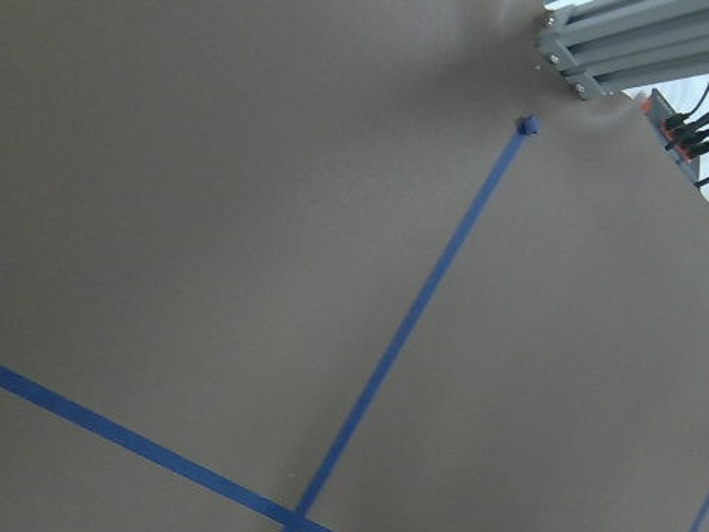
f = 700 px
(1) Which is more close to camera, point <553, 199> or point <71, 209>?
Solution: point <71, 209>
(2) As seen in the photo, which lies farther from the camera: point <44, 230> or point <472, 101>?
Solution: point <472, 101>
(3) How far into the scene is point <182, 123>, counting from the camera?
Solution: 40.7 centimeters
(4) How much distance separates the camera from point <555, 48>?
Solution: 50.6 centimeters
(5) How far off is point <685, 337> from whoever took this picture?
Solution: 62.6 centimeters
